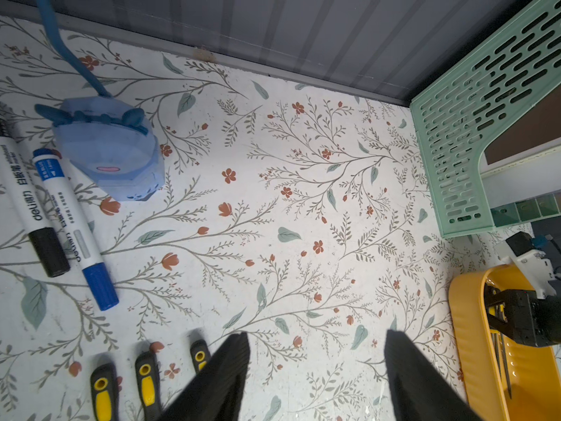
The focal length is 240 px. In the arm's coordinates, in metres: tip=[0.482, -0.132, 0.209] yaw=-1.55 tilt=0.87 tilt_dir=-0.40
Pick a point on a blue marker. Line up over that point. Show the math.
Blue marker: pixel (46, 161)
Spot straight below the gripper: (239, 309)
Offset right in the image ≈ -0.174 m
Offset up in the image ≈ 0.118 m
Image right, in the arm's axes = (cos(yaw), sin(yaw)) = (cos(-1.55), sin(-1.55)) = (0.021, -1.000)
Image up, in the arm's axes = (-sin(yaw), cos(yaw)) = (1.000, 0.021)
Move = offset right × image right + offset up × image up = -0.174 × (0.021, -1.000) + 0.118 × (1.000, 0.021) = (0.114, 0.176) m
Target = tip + move = (0.482, -0.132) + (0.114, 0.176) = (0.596, 0.044) m
Length of the move = √(0.114² + 0.176²) = 0.210 m
Lined up before the move (within 0.02 m)? 0.210 ≥ 0.02, so no
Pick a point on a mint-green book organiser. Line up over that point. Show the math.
Mint-green book organiser: pixel (486, 92)
Spot straight below the gripper: (239, 309)
Offset right in the image ≈ 0.306 m
Offset up in the image ≈ 0.275 m
Image right, in the arm's axes = (cos(yaw), sin(yaw)) = (cos(-1.55), sin(-1.55)) = (0.021, -1.000)
Image up, in the arm's axes = (-sin(yaw), cos(yaw)) = (1.000, 0.021)
Move = offset right × image right + offset up × image up = 0.306 × (0.021, -1.000) + 0.275 × (1.000, 0.021) = (0.281, -0.300) m
Target = tip + move = (0.482, -0.132) + (0.281, -0.300) = (0.763, -0.432) m
Length of the move = √(0.281² + (-0.300)²) = 0.411 m
Lined up before the move (within 0.02 m)? 0.411 ≥ 0.02, so no
